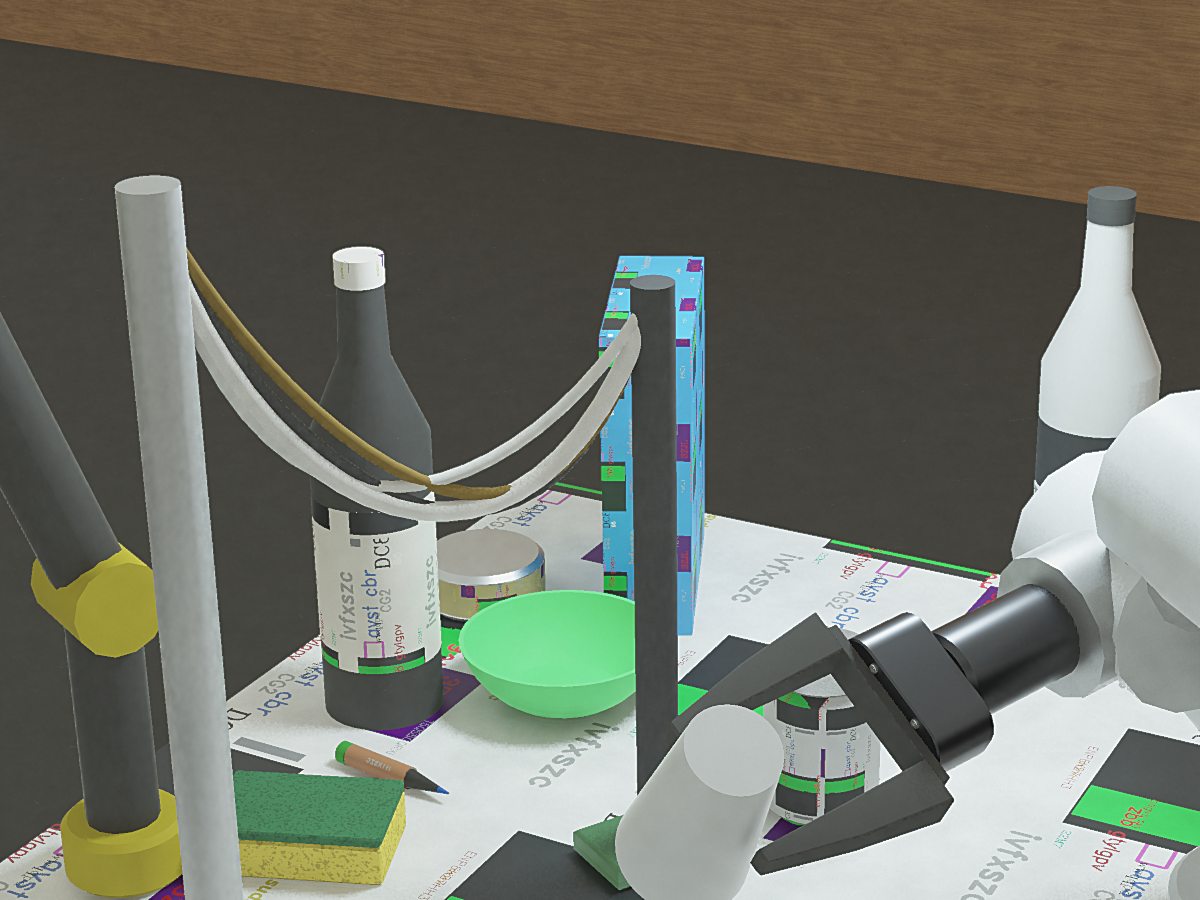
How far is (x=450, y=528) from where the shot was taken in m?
3.768

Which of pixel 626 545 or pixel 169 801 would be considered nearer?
pixel 169 801

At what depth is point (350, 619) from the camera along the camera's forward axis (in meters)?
1.515

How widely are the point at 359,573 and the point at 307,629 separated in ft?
6.533

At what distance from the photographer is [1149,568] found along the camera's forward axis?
1.187 meters

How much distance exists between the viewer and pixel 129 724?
1348mm

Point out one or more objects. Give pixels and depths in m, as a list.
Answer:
- sponge (318, 826): 1.381 m
- cup (702, 809): 1.108 m

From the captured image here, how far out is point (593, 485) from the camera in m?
3.908

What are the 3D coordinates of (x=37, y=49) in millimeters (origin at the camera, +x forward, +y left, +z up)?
(6651, 1522, 1084)

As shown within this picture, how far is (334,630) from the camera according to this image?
1526 mm

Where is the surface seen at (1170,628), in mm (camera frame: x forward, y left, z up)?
(1228, -285, -89)

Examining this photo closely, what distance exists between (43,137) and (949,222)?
2192 millimetres

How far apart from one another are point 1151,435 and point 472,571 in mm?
598

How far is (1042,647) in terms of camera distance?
3.986 ft

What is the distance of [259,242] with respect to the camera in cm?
507.7

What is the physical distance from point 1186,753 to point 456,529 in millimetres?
2339

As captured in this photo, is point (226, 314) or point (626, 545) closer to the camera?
point (226, 314)

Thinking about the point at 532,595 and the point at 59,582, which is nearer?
the point at 59,582
